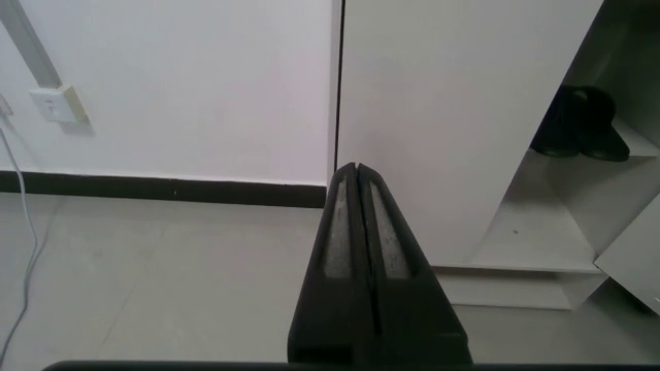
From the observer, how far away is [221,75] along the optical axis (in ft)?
2.236

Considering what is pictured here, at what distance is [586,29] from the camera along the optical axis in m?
0.340

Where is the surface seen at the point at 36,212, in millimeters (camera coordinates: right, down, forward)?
(-773, 59, 877)

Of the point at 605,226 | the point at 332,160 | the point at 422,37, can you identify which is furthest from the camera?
the point at 605,226

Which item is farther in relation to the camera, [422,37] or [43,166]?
[43,166]

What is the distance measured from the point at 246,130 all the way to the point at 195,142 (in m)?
0.134

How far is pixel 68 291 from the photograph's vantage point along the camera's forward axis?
0.724 m

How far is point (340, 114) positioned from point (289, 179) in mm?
474

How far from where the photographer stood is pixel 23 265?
76.8cm

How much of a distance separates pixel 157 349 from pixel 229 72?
0.561 m

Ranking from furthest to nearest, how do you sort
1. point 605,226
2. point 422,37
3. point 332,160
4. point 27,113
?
point 27,113
point 605,226
point 332,160
point 422,37

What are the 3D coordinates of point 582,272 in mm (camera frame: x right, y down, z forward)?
(475, 154, 623)

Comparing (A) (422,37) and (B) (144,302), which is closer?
(A) (422,37)

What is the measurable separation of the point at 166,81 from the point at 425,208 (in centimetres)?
57.7

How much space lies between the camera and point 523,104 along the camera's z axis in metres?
0.398

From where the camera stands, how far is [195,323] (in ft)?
2.225

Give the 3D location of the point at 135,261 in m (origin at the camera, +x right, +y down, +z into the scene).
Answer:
(-0.451, 0.165, 0.778)

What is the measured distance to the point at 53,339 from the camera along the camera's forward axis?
2.131ft

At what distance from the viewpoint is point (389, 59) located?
1.187 ft

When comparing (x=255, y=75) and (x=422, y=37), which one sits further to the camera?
(x=255, y=75)

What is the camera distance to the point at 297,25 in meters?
0.613

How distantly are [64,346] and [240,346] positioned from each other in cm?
33.9

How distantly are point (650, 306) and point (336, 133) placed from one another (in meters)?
0.591
